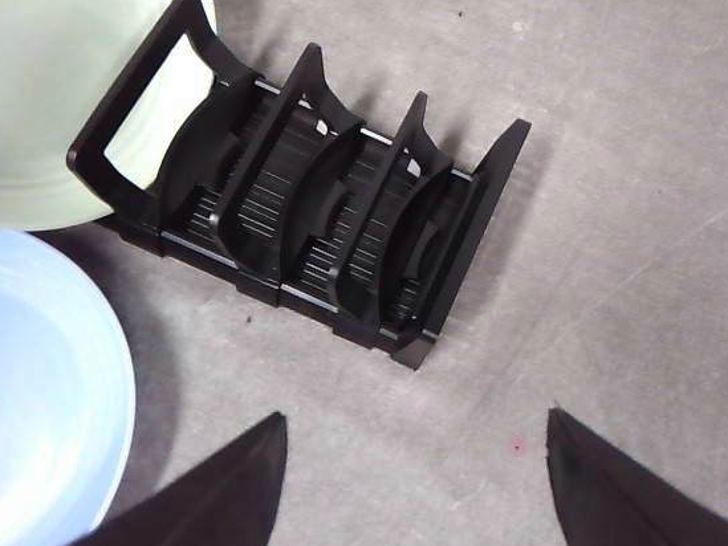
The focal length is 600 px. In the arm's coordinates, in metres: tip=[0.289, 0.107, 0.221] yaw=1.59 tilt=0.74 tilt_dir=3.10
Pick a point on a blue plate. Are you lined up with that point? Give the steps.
Blue plate: pixel (35, 410)
Where the gripper would land if lowered straight down: (392, 481)
Error right in the picture ≈ -0.176 m
Error up in the picture ≈ 0.030 m
Picture right, in the arm's axes = (cos(yaw), sin(yaw)) = (cos(1.59), sin(1.59)) = (-0.019, 1.000)
Picture up, in the arm's axes = (-sin(yaw), cos(yaw)) = (-1.000, -0.019)
Move = error right × picture right + error up × picture up = -0.176 × (-0.019, 1.000) + 0.030 × (-1.000, -0.019) = (-0.027, -0.177) m
Target = tip + move = (0.289, 0.107) + (-0.027, -0.177) = (0.262, -0.070) m
Distance to move = √((-0.027)² + (-0.177)²) = 0.179 m
Lined up (within 0.02 m)? 0.179 ≥ 0.02, so no
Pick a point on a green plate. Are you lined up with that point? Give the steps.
Green plate: pixel (48, 90)
Where the gripper would land if lowered straight down: (392, 481)
Error right in the picture ≈ -0.181 m
Error up in the picture ≈ 0.183 m
Picture right, in the arm's axes = (cos(yaw), sin(yaw)) = (cos(1.59), sin(1.59)) = (-0.019, 1.000)
Picture up, in the arm's axes = (-sin(yaw), cos(yaw)) = (-1.000, -0.019)
Move = error right × picture right + error up × picture up = -0.181 × (-0.019, 1.000) + 0.183 × (-1.000, -0.019) = (-0.180, -0.184) m
Target = tip + move = (0.289, 0.107) + (-0.180, -0.184) = (0.109, -0.077) m
Distance to move = √((-0.180)² + (-0.184)²) = 0.257 m
Lined up (within 0.02 m)? 0.257 ≥ 0.02, so no
